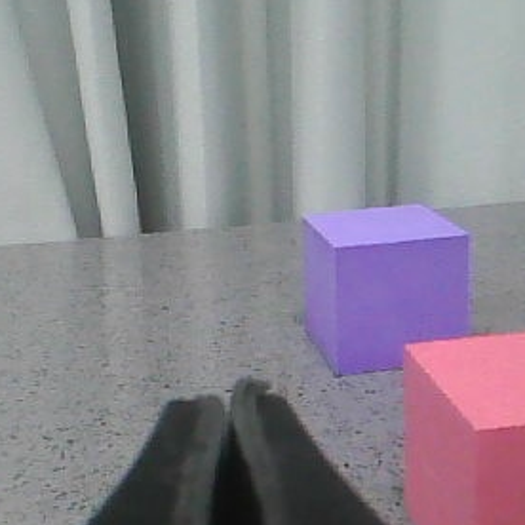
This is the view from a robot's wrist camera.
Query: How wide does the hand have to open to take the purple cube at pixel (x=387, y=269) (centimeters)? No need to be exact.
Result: around 7cm
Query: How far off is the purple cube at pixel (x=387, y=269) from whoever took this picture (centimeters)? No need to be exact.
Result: around 40cm
